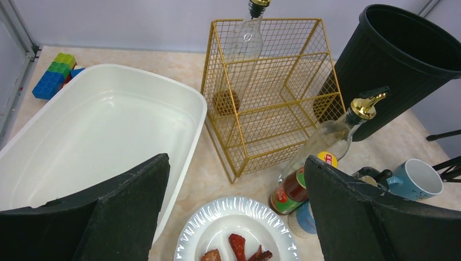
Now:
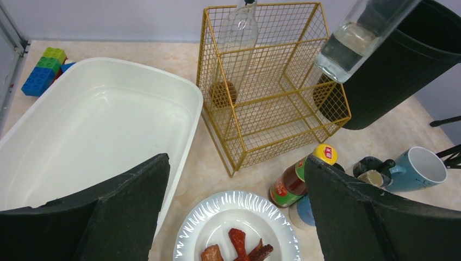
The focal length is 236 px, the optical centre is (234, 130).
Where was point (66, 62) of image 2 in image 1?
[75, 68]
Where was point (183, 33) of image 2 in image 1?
[188, 44]
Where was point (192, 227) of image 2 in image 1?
[193, 230]
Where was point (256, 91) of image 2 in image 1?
[258, 100]
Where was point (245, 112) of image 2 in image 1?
[248, 121]
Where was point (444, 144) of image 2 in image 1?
[440, 158]
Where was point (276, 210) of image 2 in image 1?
[276, 217]
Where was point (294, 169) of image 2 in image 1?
[295, 175]
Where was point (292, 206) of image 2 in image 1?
[292, 213]
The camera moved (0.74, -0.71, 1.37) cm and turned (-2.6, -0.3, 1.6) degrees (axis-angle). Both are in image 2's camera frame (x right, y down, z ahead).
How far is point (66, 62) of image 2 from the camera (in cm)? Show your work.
In image 1: (75, 68)
Lens distortion: small
With the camera's turn undone = (75, 68) rotated by (2.6, 0.3, -1.6) degrees = (73, 61)
Parallax in x = 73 - 66 = 7 px, too small to triangulate
Estimated depth ≈ 53.4 cm
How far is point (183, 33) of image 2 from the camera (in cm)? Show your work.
In image 1: (188, 44)
Lens distortion: small
With the camera's turn undone = (188, 44) rotated by (2.6, 0.3, -1.6) degrees = (186, 33)
Parallax in x = 186 - 183 = 3 px, too small to triangulate
Estimated depth ≈ 70.5 cm
